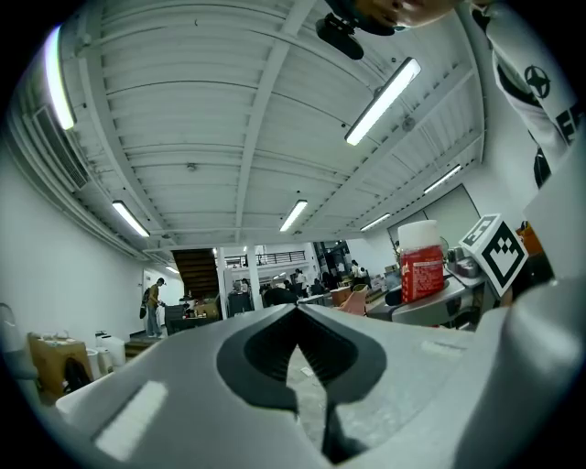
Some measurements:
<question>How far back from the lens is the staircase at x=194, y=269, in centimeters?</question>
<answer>366.5 cm</answer>
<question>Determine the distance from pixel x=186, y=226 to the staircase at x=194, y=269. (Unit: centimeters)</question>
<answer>180.0 cm</answer>
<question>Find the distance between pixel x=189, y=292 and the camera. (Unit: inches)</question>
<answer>136.1 in</answer>
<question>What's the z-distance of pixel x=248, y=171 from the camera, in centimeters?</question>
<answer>163.5 cm</answer>
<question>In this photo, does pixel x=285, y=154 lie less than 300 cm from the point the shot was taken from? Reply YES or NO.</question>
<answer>YES</answer>
